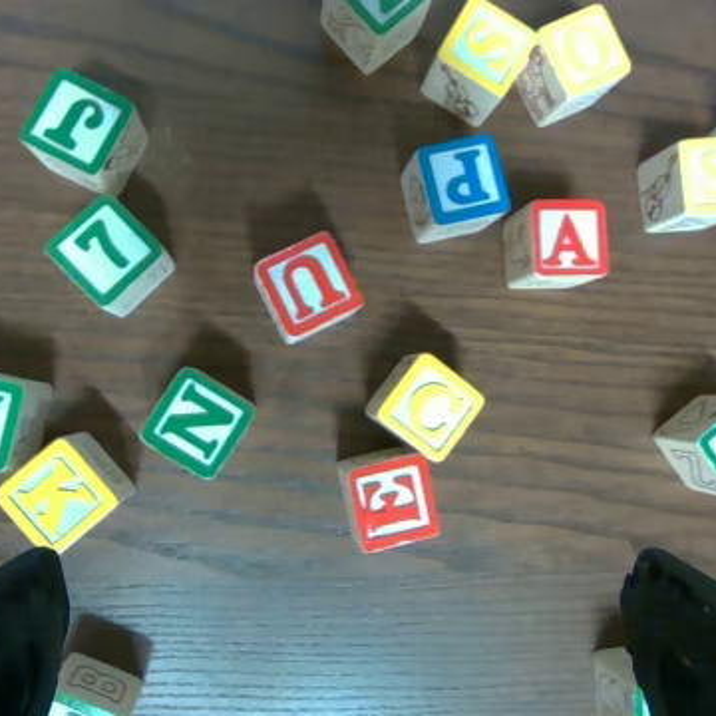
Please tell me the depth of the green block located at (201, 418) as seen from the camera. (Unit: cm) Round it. 22 cm.
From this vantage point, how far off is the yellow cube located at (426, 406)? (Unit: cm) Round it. 23 cm.
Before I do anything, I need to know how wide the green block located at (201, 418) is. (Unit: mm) 30 mm.
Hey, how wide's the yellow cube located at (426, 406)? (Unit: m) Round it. 0.03 m.
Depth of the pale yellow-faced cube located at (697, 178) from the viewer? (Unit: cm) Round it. 25 cm.
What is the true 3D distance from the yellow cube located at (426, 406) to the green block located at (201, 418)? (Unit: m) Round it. 0.08 m.
